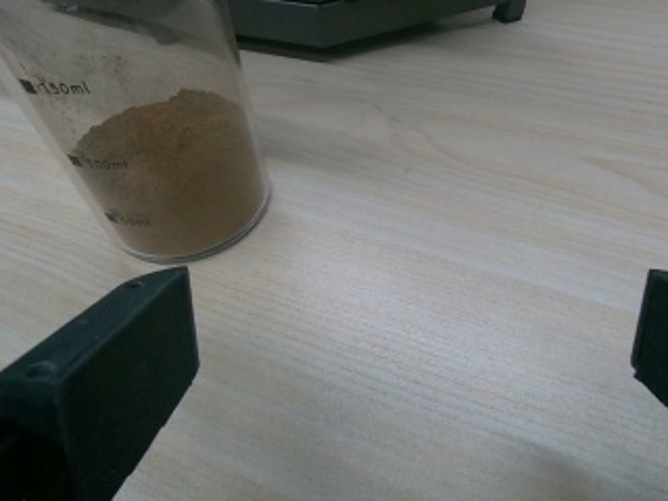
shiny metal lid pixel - Not in this picture
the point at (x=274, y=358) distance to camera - 15.9 cm
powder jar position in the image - (x=153, y=134)
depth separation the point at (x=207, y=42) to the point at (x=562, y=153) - 7.2 cm
